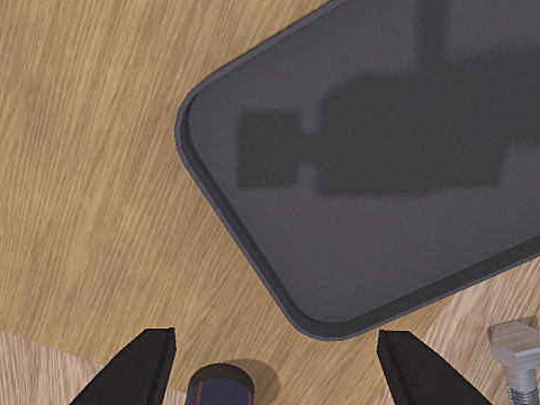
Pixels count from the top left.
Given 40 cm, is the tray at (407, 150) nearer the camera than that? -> Yes.
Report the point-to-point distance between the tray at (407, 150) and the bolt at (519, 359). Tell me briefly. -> I get 16.3 cm.
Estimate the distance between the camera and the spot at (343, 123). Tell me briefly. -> Maybe 25.8 cm.
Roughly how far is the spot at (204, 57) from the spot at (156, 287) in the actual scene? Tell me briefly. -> They're about 15.9 cm apart.
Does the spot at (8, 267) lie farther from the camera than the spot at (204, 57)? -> Yes.
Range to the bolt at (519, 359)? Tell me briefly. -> Around 29.6 cm.
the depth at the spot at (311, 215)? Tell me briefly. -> About 28.1 cm from the camera.
